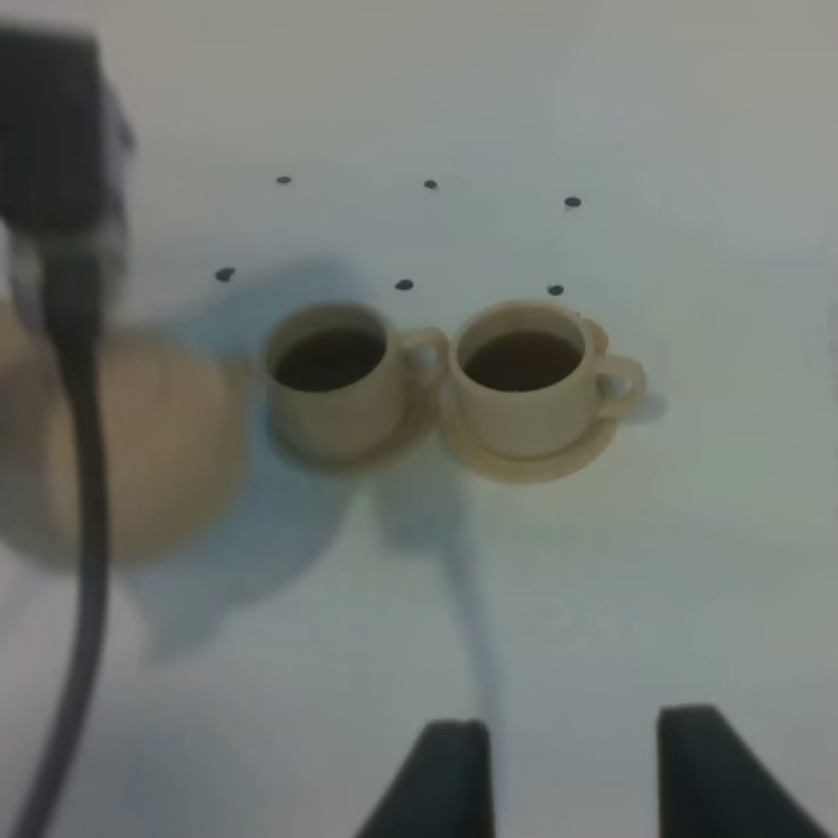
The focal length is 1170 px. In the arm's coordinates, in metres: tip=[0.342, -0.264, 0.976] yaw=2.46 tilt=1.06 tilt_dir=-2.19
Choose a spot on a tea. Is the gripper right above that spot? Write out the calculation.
Tea: pixel (520, 358)
Where the gripper would land: below the image
Offset right in the image ≈ -0.023 m
Offset up in the image ≈ 0.244 m
Image right, in the arm's axes = (cos(yaw), sin(yaw)) = (cos(2.46), sin(2.46)) = (-0.777, 0.630)
Image up, in the arm's axes = (-sin(yaw), cos(yaw)) = (-0.630, -0.777)
Move = offset right × image right + offset up × image up = -0.023 × (-0.777, 0.630) + 0.244 × (-0.630, -0.777) = (-0.136, -0.204) m
Target = tip + move = (0.342, -0.264) + (-0.136, -0.204) = (0.206, -0.468) m
Length of the move = √((-0.136)² + (-0.204)²) = 0.245 m
Lined up (within 0.02 m)? 0.245 ≥ 0.02, so no
